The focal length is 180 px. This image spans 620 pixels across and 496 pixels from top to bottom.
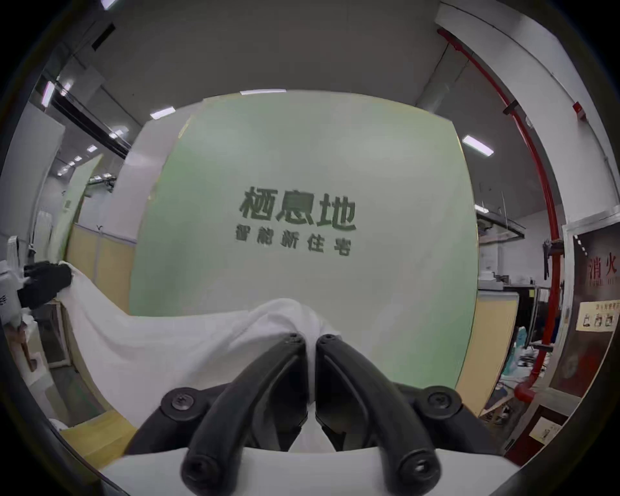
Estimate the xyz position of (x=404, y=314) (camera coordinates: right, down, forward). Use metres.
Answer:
(0.227, 0.158, 0.385)

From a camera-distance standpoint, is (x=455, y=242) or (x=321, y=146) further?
(x=321, y=146)

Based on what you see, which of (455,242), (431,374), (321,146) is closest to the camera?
(431,374)

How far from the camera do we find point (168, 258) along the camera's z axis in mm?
436

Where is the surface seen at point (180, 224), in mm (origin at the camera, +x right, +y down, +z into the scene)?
(-387, -71, 458)

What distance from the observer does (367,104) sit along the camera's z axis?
54.4cm

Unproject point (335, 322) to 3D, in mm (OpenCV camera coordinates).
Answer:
(59, 168, 390)

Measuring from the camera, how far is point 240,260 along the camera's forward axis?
16.92 inches

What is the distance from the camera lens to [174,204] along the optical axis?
475mm

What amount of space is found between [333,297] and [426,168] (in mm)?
485

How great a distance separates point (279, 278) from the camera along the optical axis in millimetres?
418

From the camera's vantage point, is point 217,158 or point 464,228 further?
point 217,158

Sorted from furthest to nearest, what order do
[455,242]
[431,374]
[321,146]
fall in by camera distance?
[321,146], [455,242], [431,374]

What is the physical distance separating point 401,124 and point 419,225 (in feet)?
1.327

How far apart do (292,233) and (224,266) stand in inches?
7.51

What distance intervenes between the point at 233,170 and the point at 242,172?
0.034 meters

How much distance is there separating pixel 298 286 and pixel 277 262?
0.076m

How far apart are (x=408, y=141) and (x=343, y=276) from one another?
0.508 metres

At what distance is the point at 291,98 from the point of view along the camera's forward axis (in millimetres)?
563

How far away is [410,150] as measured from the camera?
1.598 feet

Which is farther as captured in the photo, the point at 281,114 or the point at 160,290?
the point at 281,114

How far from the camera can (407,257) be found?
415 millimetres

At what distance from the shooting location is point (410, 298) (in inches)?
15.46
